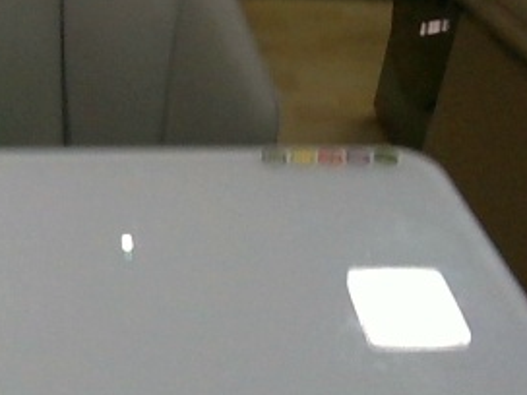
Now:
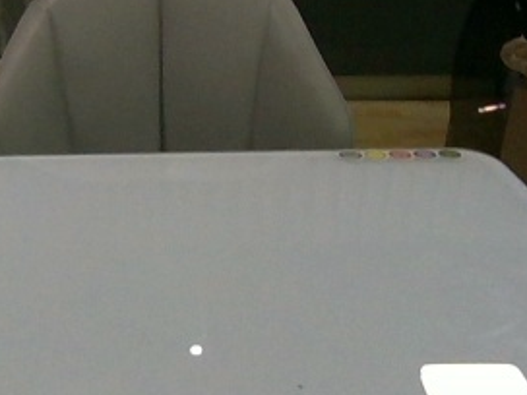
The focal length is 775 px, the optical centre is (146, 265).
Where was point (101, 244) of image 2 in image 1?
out of view
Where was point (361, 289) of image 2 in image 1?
[270, 367]
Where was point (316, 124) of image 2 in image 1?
[238, 105]
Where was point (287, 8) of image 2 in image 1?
out of view
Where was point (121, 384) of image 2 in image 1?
out of view
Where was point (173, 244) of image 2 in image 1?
[57, 294]
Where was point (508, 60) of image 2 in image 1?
out of view
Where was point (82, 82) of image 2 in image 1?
out of view
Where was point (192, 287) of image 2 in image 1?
[74, 365]
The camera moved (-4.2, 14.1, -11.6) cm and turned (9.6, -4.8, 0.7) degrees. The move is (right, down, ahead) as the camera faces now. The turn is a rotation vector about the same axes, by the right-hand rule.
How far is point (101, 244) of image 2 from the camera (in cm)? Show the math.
Match in image 1: out of view, so can't triangulate
Depth ~ 70.7 cm
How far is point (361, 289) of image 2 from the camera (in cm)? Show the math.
Match in image 1: (270, 367)
Lens distortion: small
With the camera's turn undone = (270, 367) rotated by (-9.6, 4.8, -0.7) degrees = (346, 504)
Shift in y = 504 - 289 = 215 px
Pixels from centre = 504 - 265 = 239 px
Depth = (focal length * move down - pixels from centre * move ahead) / shift = (775 * 14.1 - 239 * (-11.6)) / 215 = (10927.5 - (-2772.4)) / 215 = 13699.9 / 215 = 63.7 cm
